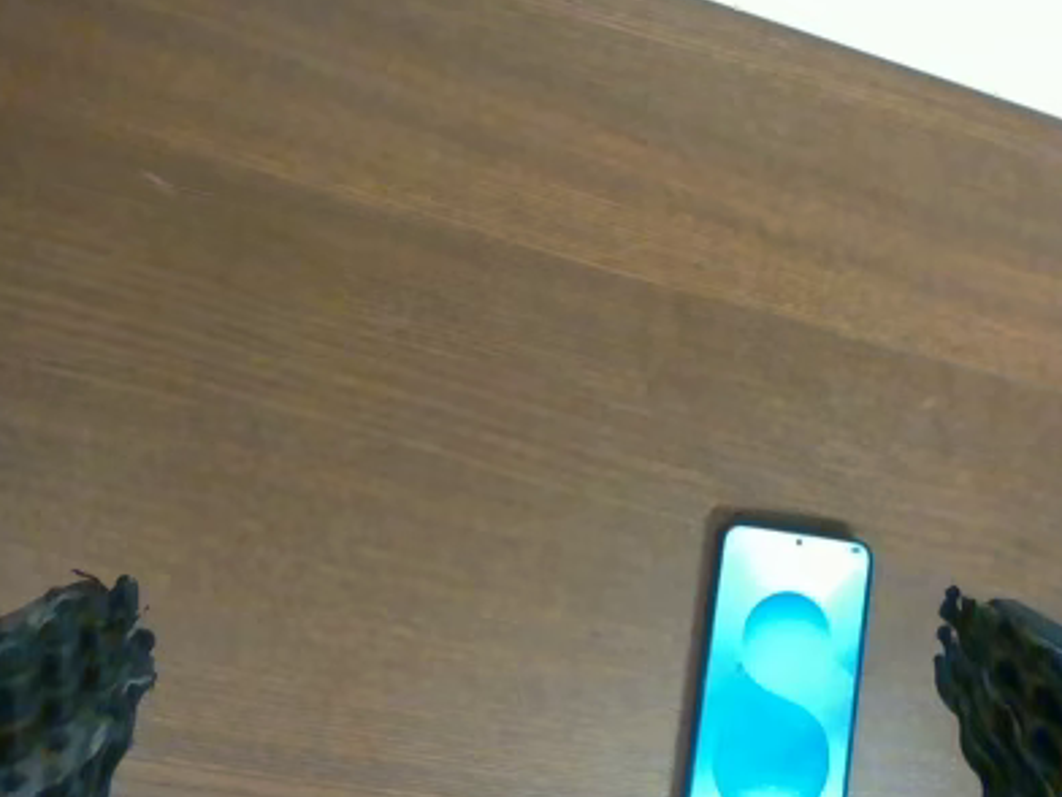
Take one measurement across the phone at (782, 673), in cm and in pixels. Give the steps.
Physical size ≈ 7.7 cm
Edge pixels: (699, 664), (858, 682)
Apparent size = sqrt((858 - 699)^2 + (682 - 664)^2) = 160 px
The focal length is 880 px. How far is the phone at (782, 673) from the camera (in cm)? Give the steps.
Distance from the camera = focal length * physical size / apparent size = 880 * 7.7 / 160 = 42.4 cm
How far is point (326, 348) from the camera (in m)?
0.39
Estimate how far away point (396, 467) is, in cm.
39.1
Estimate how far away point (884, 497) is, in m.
0.43
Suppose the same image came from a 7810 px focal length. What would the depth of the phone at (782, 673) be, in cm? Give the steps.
Distance from the camera = focal length * physical size / apparent size = 7810 * 7.7 / 160 = 375.9 cm
